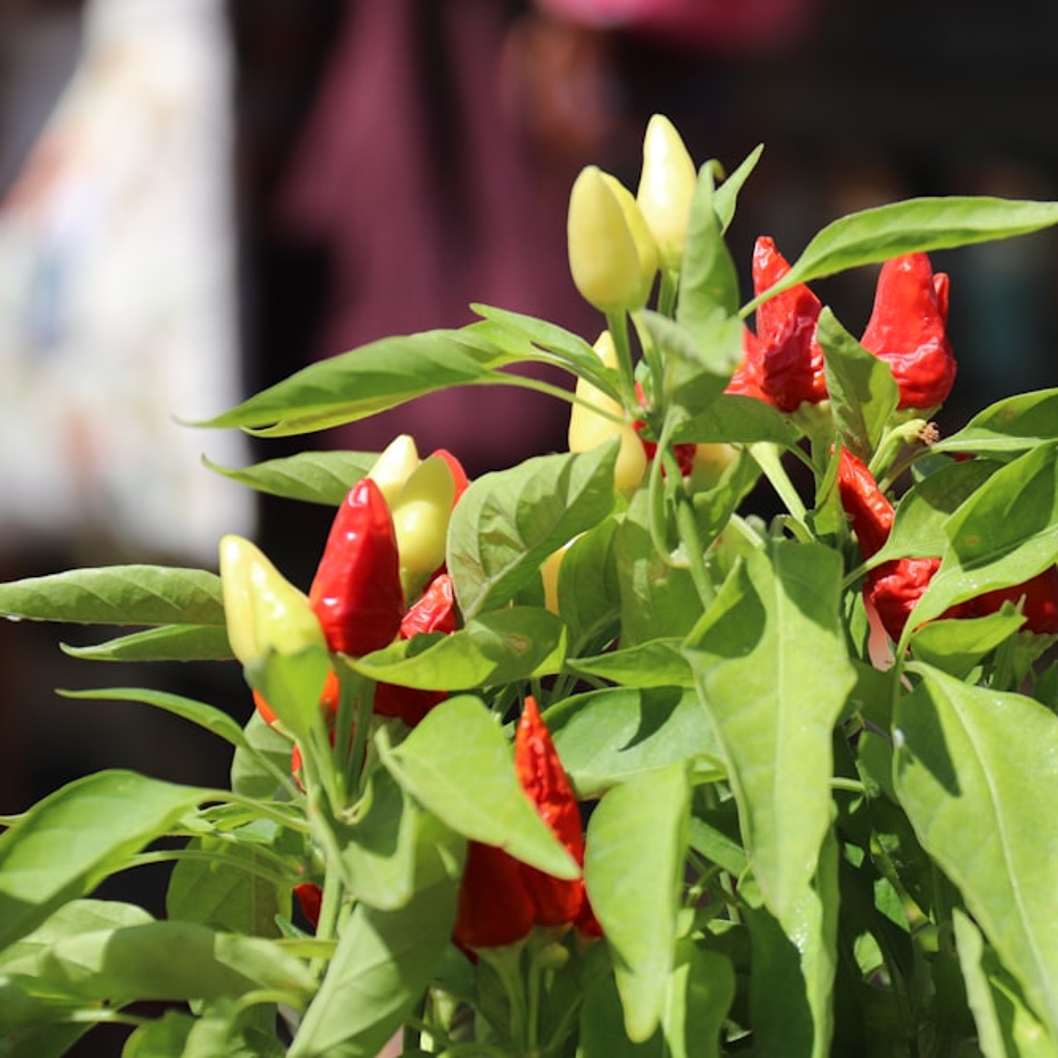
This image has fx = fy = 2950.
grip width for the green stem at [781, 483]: 0.3 cm
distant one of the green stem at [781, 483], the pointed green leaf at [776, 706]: the green stem
